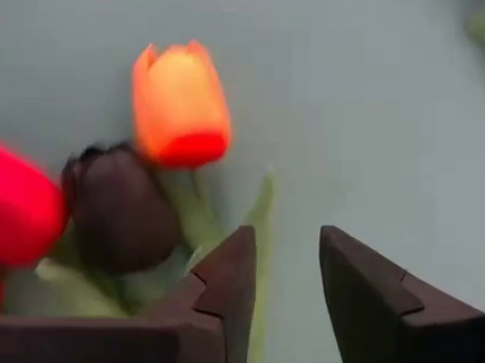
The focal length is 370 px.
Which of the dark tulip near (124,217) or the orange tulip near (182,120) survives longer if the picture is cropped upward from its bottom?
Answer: The orange tulip
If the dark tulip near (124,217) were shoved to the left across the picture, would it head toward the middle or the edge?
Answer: The edge
